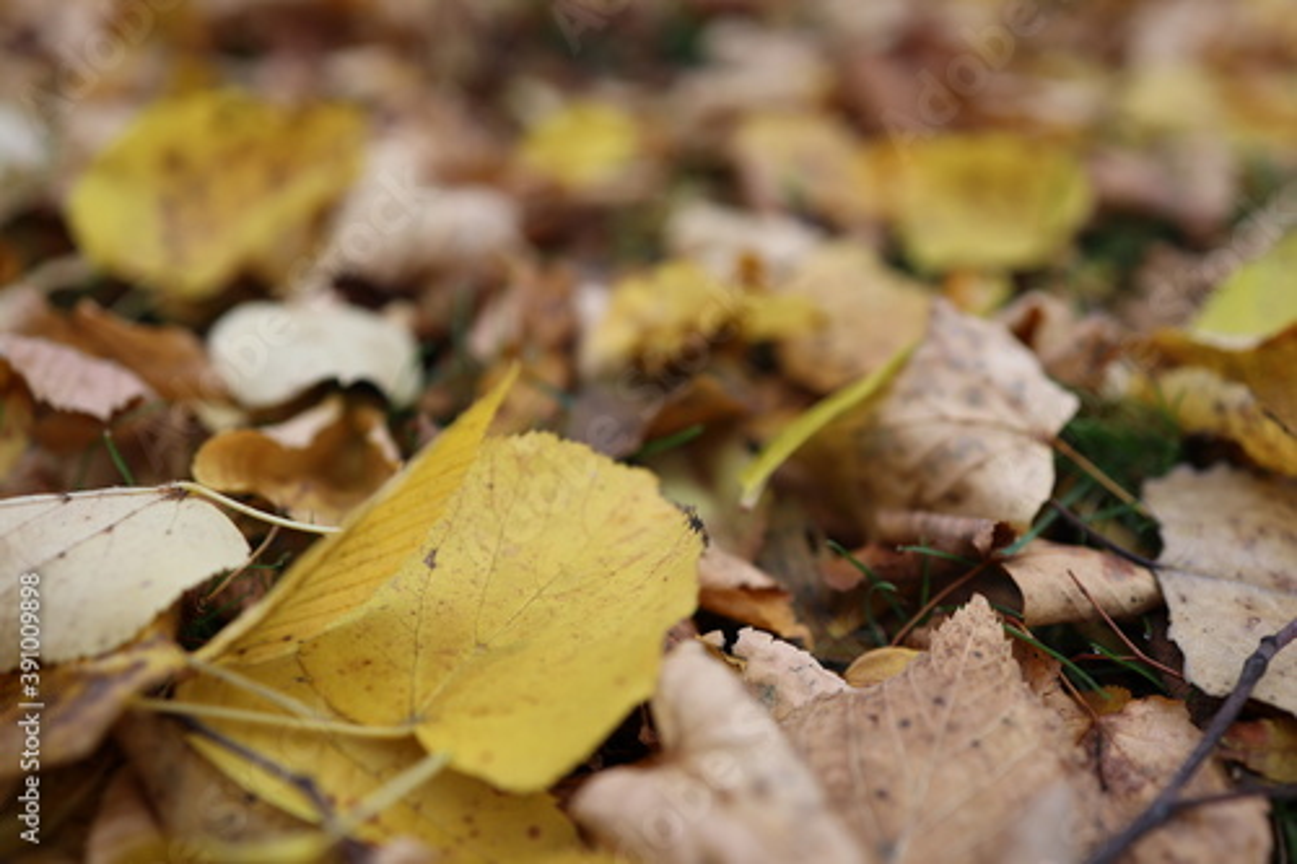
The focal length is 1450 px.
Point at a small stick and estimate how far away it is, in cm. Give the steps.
Location: (1101, 538)
Edge pixels: (1049, 504), (1155, 569)
Size in pixels = sqrt((1155 - 1049)^2 + (569 - 504)^2) = 124 px
Physical size ≈ 2.3 cm
Distance from the camera = focal length * physical size / size in pixels = 1450 * 2.3 / 124 = 26.9 cm
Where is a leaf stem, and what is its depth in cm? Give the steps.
Location: (252, 509)
Edge pixels: (172, 483), (335, 533)
Size in pixels = sqrt((335 - 172)^2 + (533 - 483)^2) = 170 px
Physical size ≈ 2.8 cm
Distance from the camera = focal length * physical size / size in pixels = 1450 * 2.8 / 170 = 23.9 cm
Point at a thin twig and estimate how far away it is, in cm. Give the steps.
Location: (268, 769)
Edge pixels: (177, 717), (335, 818)
Size in pixels = sqrt((335 - 177)^2 + (818 - 717)^2) = 188 px
Physical size ≈ 2.6 cm
Distance from the camera = focal length * physical size / size in pixels = 1450 * 2.6 / 188 = 20.1 cm
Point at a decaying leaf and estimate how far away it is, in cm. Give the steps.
Location: (361, 546)
Edge pixels: (234, 660), (514, 377)
Size in pixels = sqrt((514 - 234)^2 + (660 - 377)^2) = 398 px
Physical size ≈ 6.0 cm
Distance from the camera = focal length * physical size / size in pixels = 1450 * 6.0 / 398 = 21.9 cm
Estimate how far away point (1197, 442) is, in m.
0.290
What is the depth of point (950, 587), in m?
0.260
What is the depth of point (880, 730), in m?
0.214
